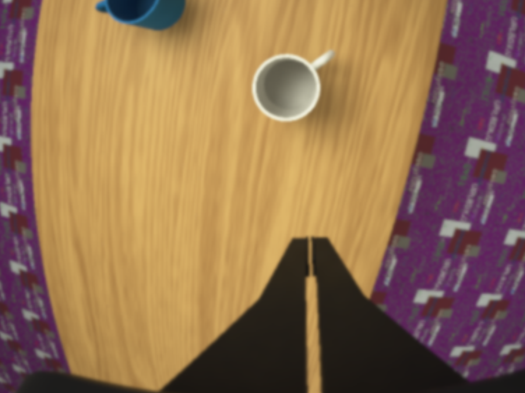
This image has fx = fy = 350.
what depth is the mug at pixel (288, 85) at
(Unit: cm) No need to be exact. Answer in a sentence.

It's roughly 50 cm from the lens.

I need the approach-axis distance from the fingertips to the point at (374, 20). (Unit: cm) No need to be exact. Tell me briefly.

Still 40 cm.

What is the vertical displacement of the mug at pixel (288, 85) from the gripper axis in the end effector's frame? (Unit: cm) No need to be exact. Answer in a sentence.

I'd say 3 cm up.

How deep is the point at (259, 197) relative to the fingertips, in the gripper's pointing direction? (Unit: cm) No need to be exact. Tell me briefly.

Estimated 39 cm.

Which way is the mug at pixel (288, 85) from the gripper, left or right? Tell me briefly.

My answer: left.

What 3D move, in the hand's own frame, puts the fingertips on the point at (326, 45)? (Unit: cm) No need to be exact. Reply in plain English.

3 cm to the right, 9 cm up and 40 cm forward in the gripper frame.

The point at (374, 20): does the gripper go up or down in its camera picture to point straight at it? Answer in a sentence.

Nudge it up.

